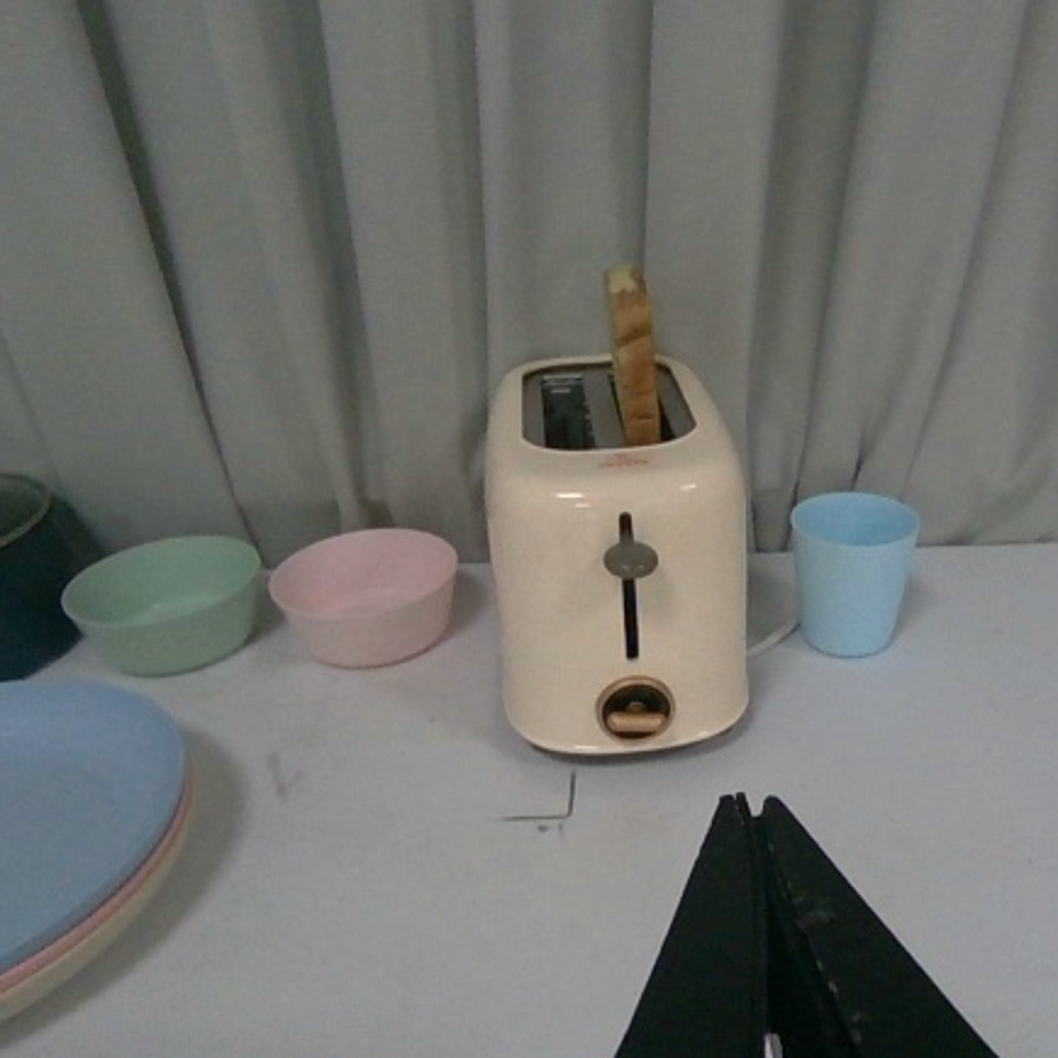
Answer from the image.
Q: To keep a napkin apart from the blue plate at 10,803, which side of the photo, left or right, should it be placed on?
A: right
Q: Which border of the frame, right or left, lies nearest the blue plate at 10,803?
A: left
